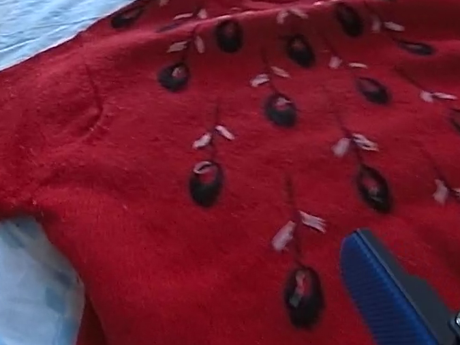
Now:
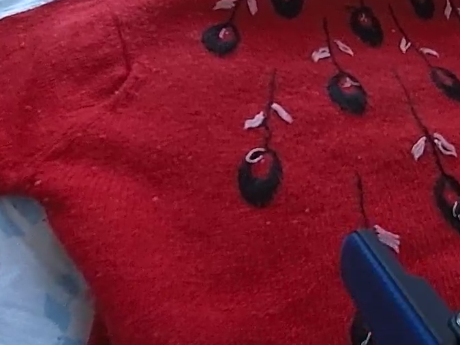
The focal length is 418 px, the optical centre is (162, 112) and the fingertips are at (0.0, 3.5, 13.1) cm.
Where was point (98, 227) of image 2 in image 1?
[82, 229]
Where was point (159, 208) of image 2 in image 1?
[128, 213]
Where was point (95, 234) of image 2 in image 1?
[80, 234]
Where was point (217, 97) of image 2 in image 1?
[172, 125]
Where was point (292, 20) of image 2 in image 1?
[234, 53]
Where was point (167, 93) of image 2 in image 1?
[132, 125]
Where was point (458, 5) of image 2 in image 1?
[386, 20]
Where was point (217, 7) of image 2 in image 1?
[170, 50]
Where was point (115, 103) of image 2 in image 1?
[91, 138]
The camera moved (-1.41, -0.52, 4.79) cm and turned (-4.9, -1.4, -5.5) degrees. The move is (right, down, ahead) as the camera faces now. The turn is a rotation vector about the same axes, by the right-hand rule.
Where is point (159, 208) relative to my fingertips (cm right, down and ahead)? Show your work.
Same point in image 1: (128, 213)
Lens distortion: small
With the camera's turn undone = (128, 213) rotated by (4.9, 1.4, 5.5) degrees = (131, 173)
Shift in y = 173 - 208 = -35 px
Pixels from centre = 173 - 112 = 61 px
Depth = (focal length * move down - pixels from centre * move ahead) / shift = (418 * (-0.52) - 61 * 4.79) / (-35) = (-217.36 - 292.19) / (-35) = -509.55 / (-35) = 14.6 cm
Right of the camera = (x - centre x) * depth / focal length = (159 - 162) * 14.6 / 418 = -0.1 cm
Down from the camera = (y - centre y) * depth / focal length = (208 - 112) * 14.6 / 418 = 3.4 cm
Offset = (right, down, depth) - fingertips = (-0.1, 3.4, 14.6) - (0.0, 3.5, 13.1) = (-0.1, -0.1, 1.5) cm
Between the fingers? maybe
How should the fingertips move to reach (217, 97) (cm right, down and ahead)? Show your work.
Same point in image 1: (172, 125)
Lens distortion: small
With the camera's turn undone = (172, 125) rotated by (4.9, 1.4, 5.5) degrees = (183, 91)
Shift in x = 183 - 217 = -34 px
Pixels from centre = 183 - 162 = 21 px
Depth = (focal length * move right - pixels from centre * move ahead) / shift = (418 * (-1.41) - 21 * 4.79) / (-34) = (-589.38 - 100.59) / (-34) = -689.97 / (-34) = 20.3 cm
Right of the camera = (x - centre x) * depth / focal length = (217 - 162) * 20.3 / 418 = 2.7 cm
Down from the camera = (y - centre y) * depth / focal length = (97 - 112) * 20.3 / 418 = -0.7 cm
Offset = (right, down, depth) - fingertips = (2.7, -0.7, 20.3) - (0.0, 3.5, 13.1) = (2.7, -4.2, 7.2) cm
Between the fingers? no
